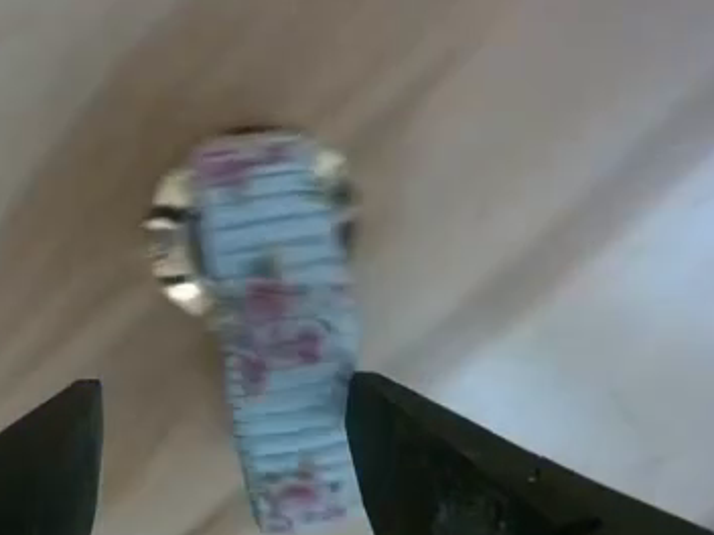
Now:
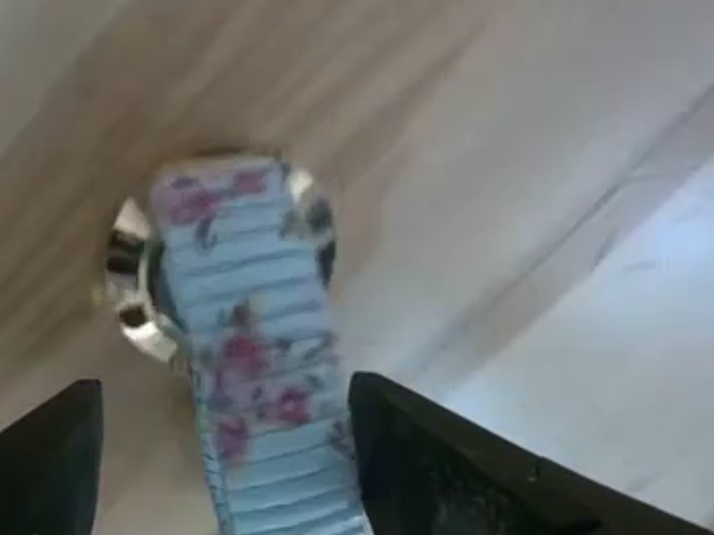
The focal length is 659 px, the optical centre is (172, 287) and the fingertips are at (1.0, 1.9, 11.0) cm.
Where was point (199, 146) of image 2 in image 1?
[234, 126]
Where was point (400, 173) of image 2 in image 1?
[412, 159]
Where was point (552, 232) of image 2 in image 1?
[556, 217]
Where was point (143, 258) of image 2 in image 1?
[181, 224]
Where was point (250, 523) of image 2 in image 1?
[267, 446]
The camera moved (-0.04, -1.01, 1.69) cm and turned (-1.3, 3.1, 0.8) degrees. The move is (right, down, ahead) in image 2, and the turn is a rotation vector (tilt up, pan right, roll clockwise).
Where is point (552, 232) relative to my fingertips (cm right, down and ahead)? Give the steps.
Match in image 1: (556, 217)
Lens distortion: small
Without the rotation = (556, 217) rotated by (1.3, -3.1, -0.8) degrees = (510, 199)
Parallax in x = 510 − 552 = -42 px
Pixels from centre = 510 − 172 = 338 px
Depth = (focal length × move right − pixels from centre × move ahead) / parallax = (659 × (-0.04) − 338 × 1.69) / (-42) = (-26.36 − 571.22) / (-42) = -597.58 / (-42) = 14.2 cm
Right of the camera = (x − centre x) × depth / focal length = (552 − 172) × 14.2 / 659 = 8.2 cm
Down from the camera = (y − centre y) × depth / focal length = (232 − 287) × 14.2 / 659 = -1.2 cm
Offset = (right, down, depth) − fingertips = (8.2, -1.2, 14.2) − (1.0, 1.9, 11.0) = (7.2, -3.1, 3.2) cm
Between the fingers? no
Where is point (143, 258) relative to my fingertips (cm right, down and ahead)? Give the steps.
Match in image 1: (181, 224)
Lens distortion: small
Without the rotation = (181, 224) rotated by (1.3, -3.1, -0.8) degrees = (144, 209)
Parallax in y = 209 − 258 = -49 px
Pixels from centre = 209 − 287 = -78 px
Depth = (focal length × move down − pixels from centre × move ahead) / parallax = (659 × (-1.01) − (-78) × 1.69) / (-49) = (-665.59 − (-131.82)) / (-49) = -533.77 / (-49) = 10.9 cm
Right of the camera = (x − centre x) × depth / focal length = (143 − 172) × 10.9 / 659 = -0.5 cm
Down from the camera = (y − centre y) × depth / focal length = (258 − 287) × 10.9 / 659 = -0.5 cm
Offset = (right, down, depth) − fingertips = (-0.5, -0.5, 10.9) − (1.0, 1.9, 11.0) = (-1.5, -2.4, -0.1) cm
Between the fingers? no
